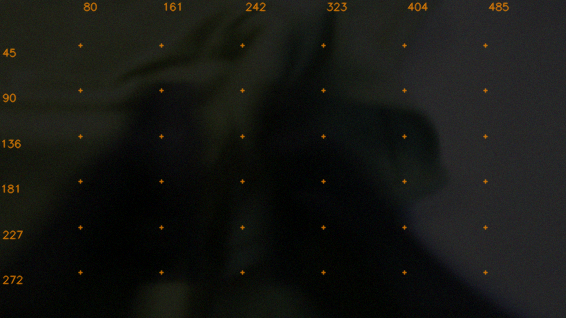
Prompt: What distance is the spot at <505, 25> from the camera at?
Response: The depth is 215 mm.

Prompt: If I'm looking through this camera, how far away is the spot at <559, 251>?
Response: Roughly 198 mm.

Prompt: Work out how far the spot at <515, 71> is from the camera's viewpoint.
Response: I'd estimate 211 mm.

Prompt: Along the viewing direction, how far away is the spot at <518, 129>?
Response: It's about 206 mm away.

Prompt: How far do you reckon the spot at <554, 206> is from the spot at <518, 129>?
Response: Straight line: 33 mm.

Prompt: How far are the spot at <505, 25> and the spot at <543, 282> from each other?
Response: My estimate is 107 mm.

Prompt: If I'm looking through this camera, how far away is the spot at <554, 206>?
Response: That's 202 mm.

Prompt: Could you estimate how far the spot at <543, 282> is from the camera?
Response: It's 194 mm away.

